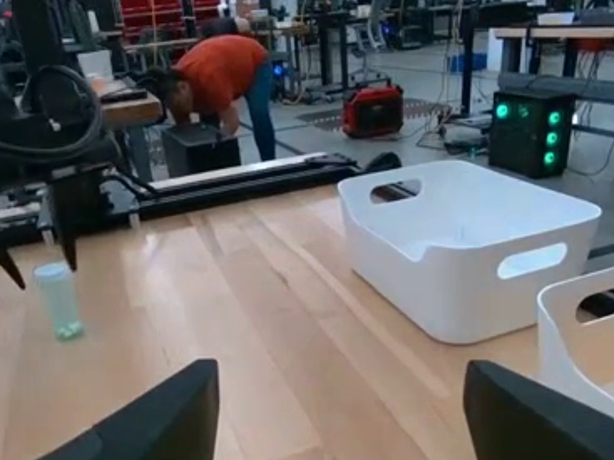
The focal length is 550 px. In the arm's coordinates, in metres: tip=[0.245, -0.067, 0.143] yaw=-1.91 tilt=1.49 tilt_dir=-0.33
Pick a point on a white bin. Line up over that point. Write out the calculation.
White bin: at (462, 248)
Going straight down, the gripper lands: below the image
Error right in the image ≈ 0.092 m
Error up in the image ≈ 0.241 m
Image right, in the arm's axes = (cos(yaw), sin(yaw)) = (cos(-1.91), sin(-1.91)) = (-0.333, -0.943)
Image up, in the arm's axes = (-sin(yaw), cos(yaw)) = (0.943, -0.333)
Move = error right * image right + error up * image up = 0.092 * (-0.333, -0.943) + 0.241 * (0.943, -0.333) = (0.197, -0.167) m
Target = tip + move = (0.245, -0.067) + (0.197, -0.167) = (0.442, -0.234) m
Length of the move = sqrt(0.197^2 + (-0.167)^2) = 0.258 m
Lined up already (within 0.02 m)? 0.258 >= 0.02, so no
